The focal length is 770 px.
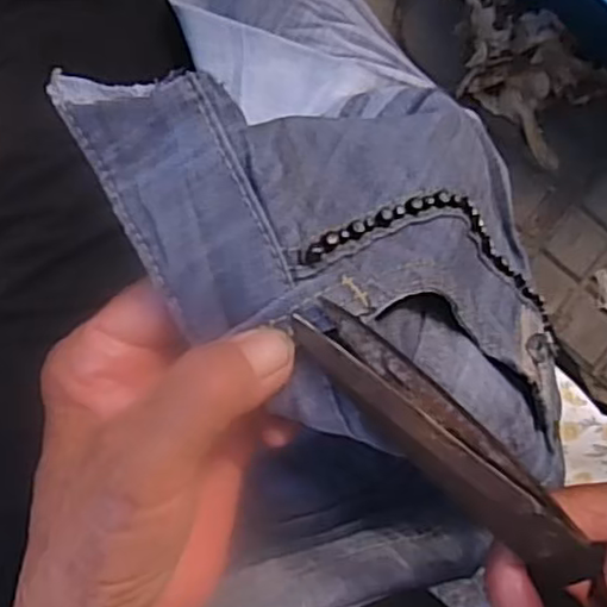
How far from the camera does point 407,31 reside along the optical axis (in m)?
0.634

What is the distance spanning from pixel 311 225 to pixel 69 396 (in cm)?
8.5

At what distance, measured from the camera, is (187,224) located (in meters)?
0.209

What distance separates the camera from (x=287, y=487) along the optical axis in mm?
323

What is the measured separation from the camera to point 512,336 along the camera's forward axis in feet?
0.892

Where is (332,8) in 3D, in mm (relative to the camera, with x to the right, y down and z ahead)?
(18, -178, 463)

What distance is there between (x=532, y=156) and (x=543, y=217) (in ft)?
0.166

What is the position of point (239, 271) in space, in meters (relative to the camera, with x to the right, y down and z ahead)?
(-0.017, -0.009, 0.210)

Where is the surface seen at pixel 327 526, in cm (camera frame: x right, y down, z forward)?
(1.0, 9.0, 31.4)

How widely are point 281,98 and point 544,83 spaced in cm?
29.2

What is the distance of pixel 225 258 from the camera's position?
21.0 cm

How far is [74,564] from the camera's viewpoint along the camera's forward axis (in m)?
0.201

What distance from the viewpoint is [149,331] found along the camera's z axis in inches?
8.84

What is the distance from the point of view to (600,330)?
612 mm

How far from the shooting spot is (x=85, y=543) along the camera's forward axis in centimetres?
20.0
